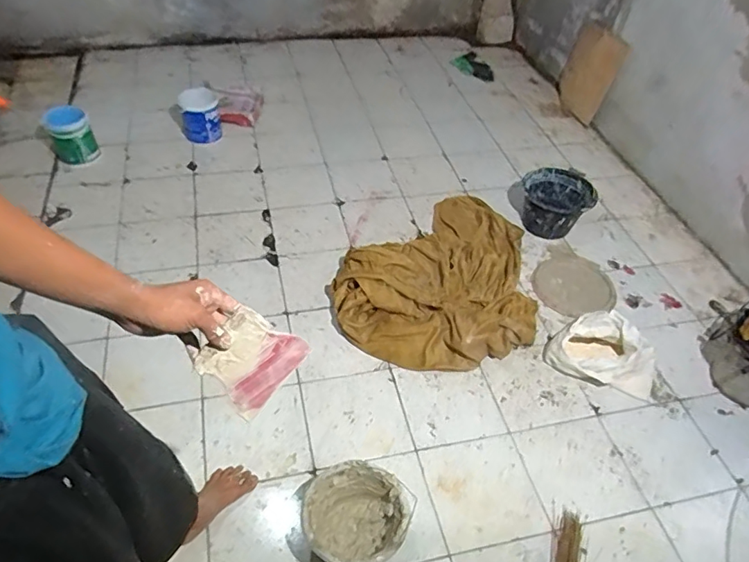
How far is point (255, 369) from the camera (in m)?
0.64
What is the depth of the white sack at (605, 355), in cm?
168.5
